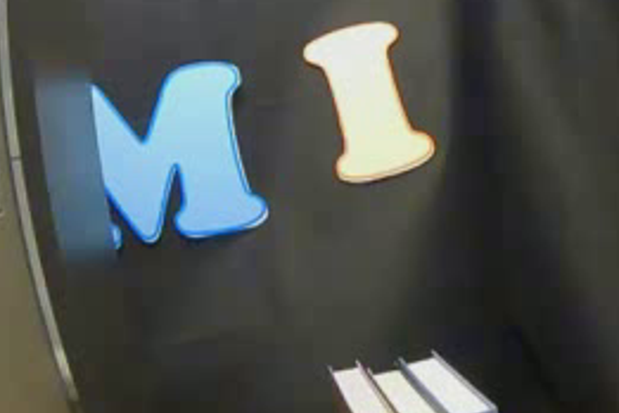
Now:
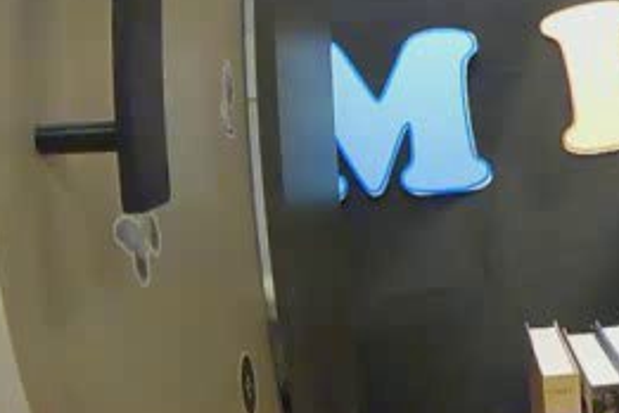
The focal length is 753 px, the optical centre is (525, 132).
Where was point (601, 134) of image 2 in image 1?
[373, 160]
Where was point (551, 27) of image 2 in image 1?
[315, 53]
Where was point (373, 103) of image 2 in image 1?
[139, 145]
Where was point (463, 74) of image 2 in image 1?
[229, 109]
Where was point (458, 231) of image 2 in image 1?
[240, 272]
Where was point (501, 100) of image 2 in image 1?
[269, 133]
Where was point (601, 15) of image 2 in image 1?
[364, 38]
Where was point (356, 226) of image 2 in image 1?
[136, 277]
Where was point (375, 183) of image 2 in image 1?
[150, 229]
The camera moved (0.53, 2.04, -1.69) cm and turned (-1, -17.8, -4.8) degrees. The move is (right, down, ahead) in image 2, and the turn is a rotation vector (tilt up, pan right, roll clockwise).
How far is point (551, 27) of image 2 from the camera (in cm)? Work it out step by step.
Same point in image 1: (315, 53)
Lens distortion: too large to triangulate
Depth ≈ 126.4 cm
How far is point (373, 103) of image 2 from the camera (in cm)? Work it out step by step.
Same point in image 1: (139, 145)
Lens distortion: too large to triangulate
Depth ≈ 120.7 cm
